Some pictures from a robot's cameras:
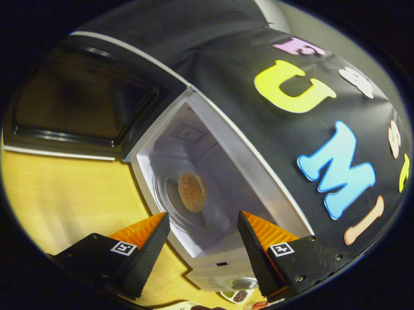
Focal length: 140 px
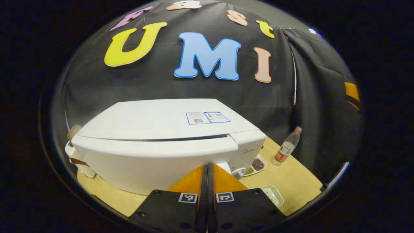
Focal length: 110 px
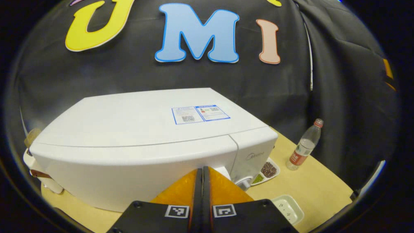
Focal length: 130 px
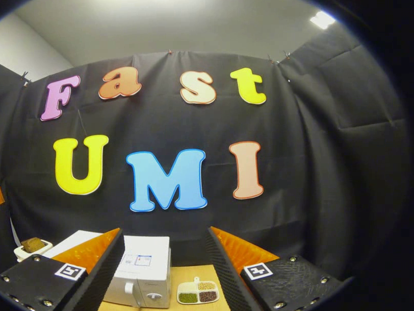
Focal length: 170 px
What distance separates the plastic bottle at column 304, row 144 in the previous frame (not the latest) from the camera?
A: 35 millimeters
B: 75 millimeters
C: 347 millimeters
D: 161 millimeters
C: 347 millimeters
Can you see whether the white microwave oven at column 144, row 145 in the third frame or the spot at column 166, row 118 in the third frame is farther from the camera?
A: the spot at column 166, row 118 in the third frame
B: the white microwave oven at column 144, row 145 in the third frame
A: the spot at column 166, row 118 in the third frame
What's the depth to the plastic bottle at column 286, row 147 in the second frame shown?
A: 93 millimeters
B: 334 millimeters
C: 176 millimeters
B: 334 millimeters
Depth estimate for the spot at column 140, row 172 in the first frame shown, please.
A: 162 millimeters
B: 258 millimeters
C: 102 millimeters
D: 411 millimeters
B: 258 millimeters
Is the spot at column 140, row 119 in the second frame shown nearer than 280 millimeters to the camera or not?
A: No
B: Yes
B: Yes
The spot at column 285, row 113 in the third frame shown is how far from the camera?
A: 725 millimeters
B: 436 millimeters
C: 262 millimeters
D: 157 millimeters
A: 725 millimeters
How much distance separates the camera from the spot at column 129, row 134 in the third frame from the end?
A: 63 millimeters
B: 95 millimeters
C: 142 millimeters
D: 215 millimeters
C: 142 millimeters
